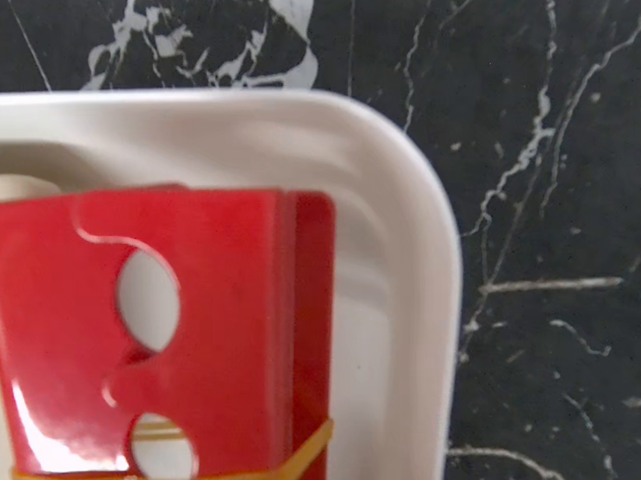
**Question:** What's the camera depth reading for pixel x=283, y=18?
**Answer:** Approximately 12.9 centimetres

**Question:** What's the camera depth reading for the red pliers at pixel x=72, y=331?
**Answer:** Approximately 6.1 centimetres

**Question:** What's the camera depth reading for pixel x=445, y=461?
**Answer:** Approximately 11.7 centimetres

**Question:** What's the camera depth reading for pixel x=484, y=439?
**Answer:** Approximately 11.6 centimetres

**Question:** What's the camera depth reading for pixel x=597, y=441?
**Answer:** Approximately 11.5 centimetres

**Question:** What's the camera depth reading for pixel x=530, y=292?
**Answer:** Approximately 11.9 centimetres

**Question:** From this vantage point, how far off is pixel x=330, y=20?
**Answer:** Approximately 12.8 centimetres

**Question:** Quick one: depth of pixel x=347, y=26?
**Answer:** Approximately 12.7 centimetres

